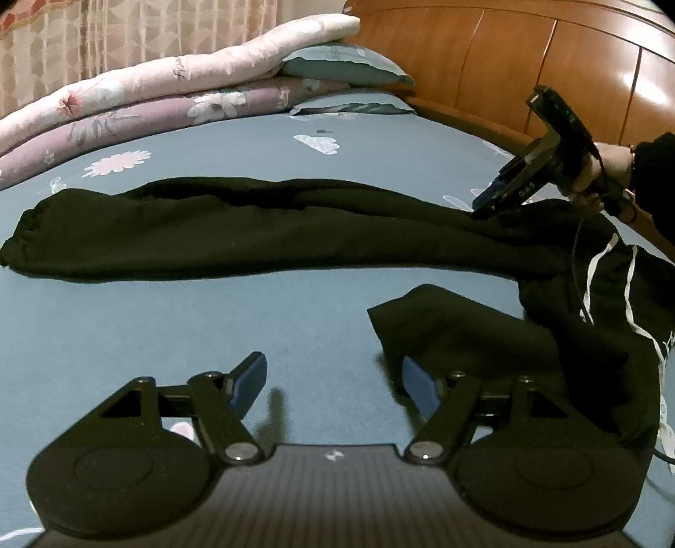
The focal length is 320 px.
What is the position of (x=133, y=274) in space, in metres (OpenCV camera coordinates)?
(-0.177, -0.009, 0.237)

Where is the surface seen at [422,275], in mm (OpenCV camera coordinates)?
(75, -8, 262)

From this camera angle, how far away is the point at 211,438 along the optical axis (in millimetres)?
63

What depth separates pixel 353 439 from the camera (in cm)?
15.3

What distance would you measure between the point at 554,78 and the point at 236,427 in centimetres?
89.0

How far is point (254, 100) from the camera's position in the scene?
2.395 feet

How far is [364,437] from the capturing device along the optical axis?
0.15 meters

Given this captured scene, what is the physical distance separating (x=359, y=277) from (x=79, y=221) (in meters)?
0.33

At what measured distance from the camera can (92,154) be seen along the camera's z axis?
1.740ft

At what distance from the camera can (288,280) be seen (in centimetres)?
24.7

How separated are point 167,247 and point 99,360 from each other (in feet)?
0.40

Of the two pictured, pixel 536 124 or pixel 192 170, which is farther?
pixel 536 124

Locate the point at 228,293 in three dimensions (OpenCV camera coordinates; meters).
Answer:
(-0.081, 0.006, 0.230)

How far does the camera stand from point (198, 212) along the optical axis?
11.91 inches

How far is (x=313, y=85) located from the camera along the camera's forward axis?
2.607ft

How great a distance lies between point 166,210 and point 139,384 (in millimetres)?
268

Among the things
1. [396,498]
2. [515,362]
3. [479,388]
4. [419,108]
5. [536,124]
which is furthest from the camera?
[419,108]

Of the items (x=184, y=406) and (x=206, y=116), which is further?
(x=206, y=116)

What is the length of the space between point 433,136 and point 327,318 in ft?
2.14

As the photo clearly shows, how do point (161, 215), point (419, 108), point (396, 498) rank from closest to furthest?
1. point (396, 498)
2. point (161, 215)
3. point (419, 108)

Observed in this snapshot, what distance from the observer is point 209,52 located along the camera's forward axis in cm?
152.0

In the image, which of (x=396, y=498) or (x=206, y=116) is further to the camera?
(x=206, y=116)

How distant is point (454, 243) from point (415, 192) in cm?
15.5
